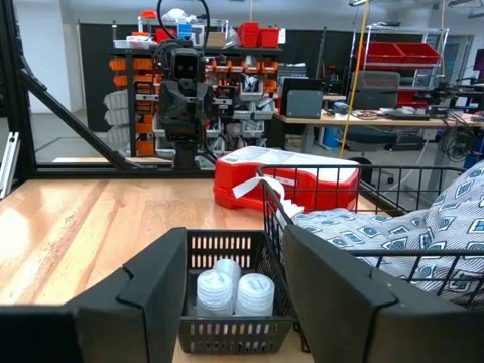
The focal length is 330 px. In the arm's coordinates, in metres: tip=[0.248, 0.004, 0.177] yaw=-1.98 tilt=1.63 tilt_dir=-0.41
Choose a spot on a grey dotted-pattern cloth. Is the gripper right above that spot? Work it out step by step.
Grey dotted-pattern cloth: pixel (448, 227)
Going straight down, the gripper lands: below the picture
Gap right in the picture: about 0.223 m
Gap up in the picture: about 0.187 m
Picture right, in the arm's axes = (cos(yaw), sin(yaw)) = (cos(-1.98), sin(-1.98)) = (-0.398, -0.917)
Picture up, in the arm's axes = (-sin(yaw), cos(yaw)) = (0.917, -0.398)
Move = gap right * picture right + gap up * picture up = 0.223 * (-0.398, -0.917) + 0.187 * (0.917, -0.398) = (0.083, -0.279) m
New position = tip + move = (0.248, 0.004) + (0.083, -0.279) = (0.331, -0.275) m
Length of the move = sqrt(0.083^2 + (-0.279)^2) = 0.291 m
Lined up (within 0.02 m)? 0.291 >= 0.02, so no
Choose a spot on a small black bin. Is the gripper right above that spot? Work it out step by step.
Small black bin: pixel (226, 247)
Going straight down, the gripper lands: below the picture
Gap right in the picture: about 0.020 m
Gap up in the picture: about 0.282 m
Picture right, in the arm's axes = (cos(yaw), sin(yaw)) = (cos(-1.98), sin(-1.98)) = (-0.398, -0.917)
Picture up, in the arm's axes = (-sin(yaw), cos(yaw)) = (0.917, -0.398)
Move = gap right * picture right + gap up * picture up = 0.020 * (-0.398, -0.917) + 0.282 * (0.917, -0.398) = (0.251, -0.131) m
New position = tip + move = (0.248, 0.004) + (0.251, -0.131) = (0.499, -0.127) m
Length of the move = sqrt(0.251^2 + (-0.131)^2) = 0.283 m
Lined up (within 0.02 m)? 0.283 >= 0.02, so no
